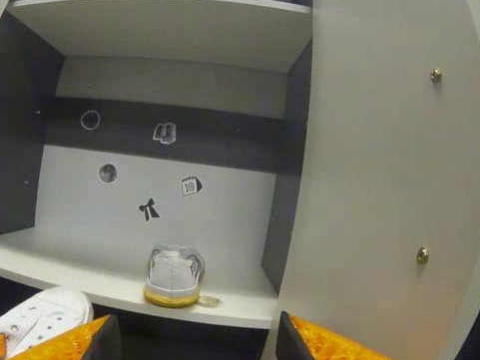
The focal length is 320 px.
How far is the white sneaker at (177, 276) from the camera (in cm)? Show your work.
True size ≈ 6.0 cm
Edges: (147, 271), (199, 280)
Size in pixels = √((199 − 147)² + (280 − 271)²) = 53 px
Depth = focal length × true size ÷ size in pixels = 320 × 6.0 ÷ 53 = 36.2 cm
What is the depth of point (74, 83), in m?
0.621
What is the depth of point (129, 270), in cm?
46.4
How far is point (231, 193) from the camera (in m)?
0.618
